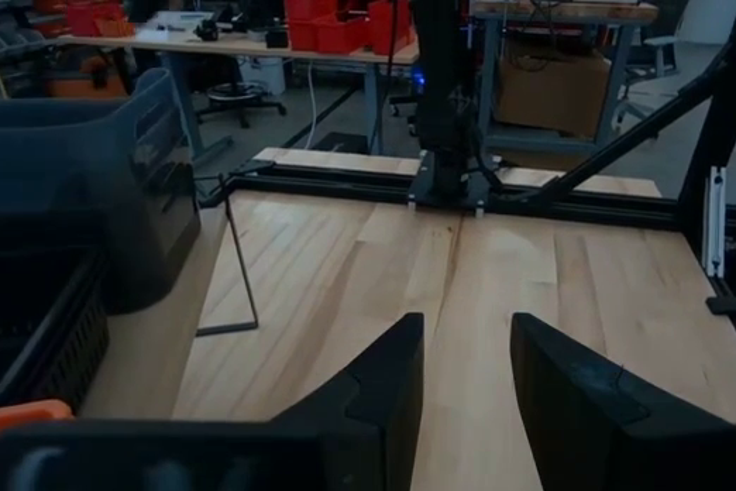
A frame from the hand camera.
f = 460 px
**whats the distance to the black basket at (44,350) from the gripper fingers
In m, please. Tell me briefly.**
roughly 0.198 m

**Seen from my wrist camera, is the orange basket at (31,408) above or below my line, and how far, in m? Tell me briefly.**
Just 0.046 m down.

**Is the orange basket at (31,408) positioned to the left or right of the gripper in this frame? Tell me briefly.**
Should be left.

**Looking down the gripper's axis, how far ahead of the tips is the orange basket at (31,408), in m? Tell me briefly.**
0.031 m.

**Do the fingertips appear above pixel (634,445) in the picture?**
Yes.

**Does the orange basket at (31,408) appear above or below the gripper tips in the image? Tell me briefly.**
The orange basket at (31,408) appears below the gripper tips in the image.

